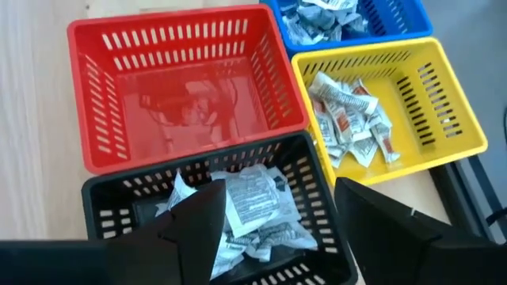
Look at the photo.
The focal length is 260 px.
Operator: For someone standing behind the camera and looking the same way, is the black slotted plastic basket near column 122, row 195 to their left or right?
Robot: Left.
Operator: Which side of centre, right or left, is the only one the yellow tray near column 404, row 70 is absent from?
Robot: Left.
